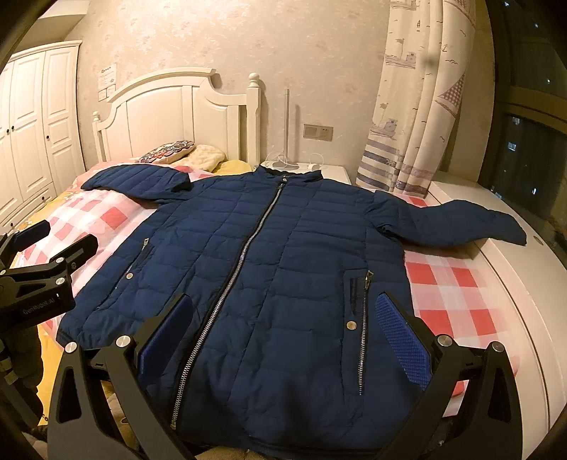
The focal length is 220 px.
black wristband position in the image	not in frame
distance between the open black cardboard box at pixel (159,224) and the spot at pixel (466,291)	not found
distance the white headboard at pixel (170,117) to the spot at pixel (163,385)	155.5 cm
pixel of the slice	not in frame
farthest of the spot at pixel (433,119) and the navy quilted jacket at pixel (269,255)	the spot at pixel (433,119)
